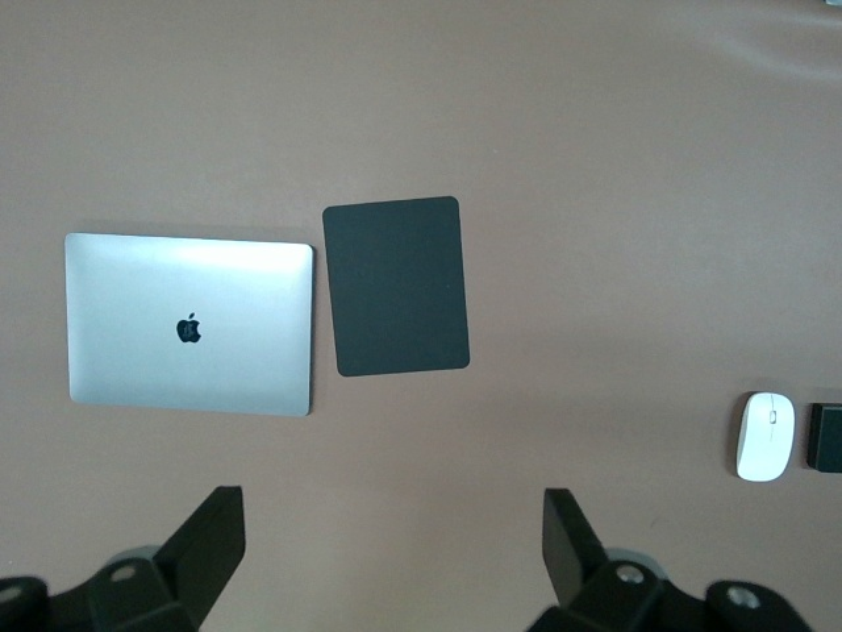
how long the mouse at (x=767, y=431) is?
110 millimetres
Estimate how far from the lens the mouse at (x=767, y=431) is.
609 millimetres
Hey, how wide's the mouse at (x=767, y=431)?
64 millimetres
